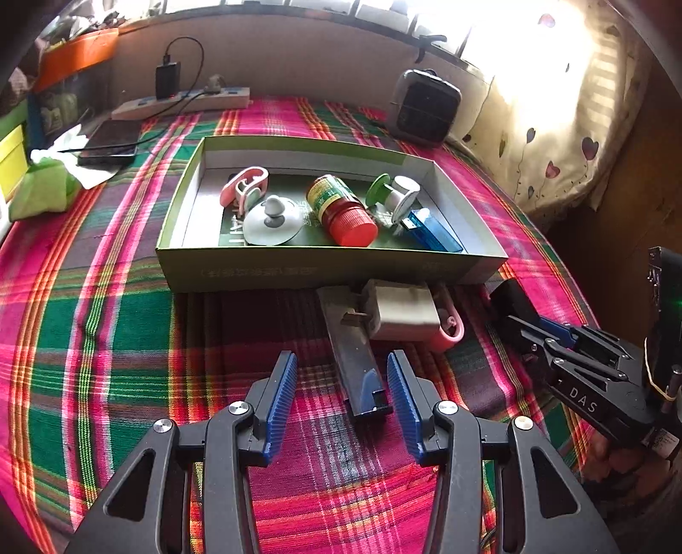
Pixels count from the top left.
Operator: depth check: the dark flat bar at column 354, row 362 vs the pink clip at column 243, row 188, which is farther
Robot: The pink clip
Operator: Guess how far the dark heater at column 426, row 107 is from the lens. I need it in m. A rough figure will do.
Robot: 0.34 m
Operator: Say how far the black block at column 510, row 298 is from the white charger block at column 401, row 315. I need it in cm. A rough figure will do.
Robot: 11 cm
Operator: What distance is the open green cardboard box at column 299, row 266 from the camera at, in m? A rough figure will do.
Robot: 0.14 m
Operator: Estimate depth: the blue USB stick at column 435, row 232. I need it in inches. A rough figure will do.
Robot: 8 in
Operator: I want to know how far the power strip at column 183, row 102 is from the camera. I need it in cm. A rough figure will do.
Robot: 29 cm
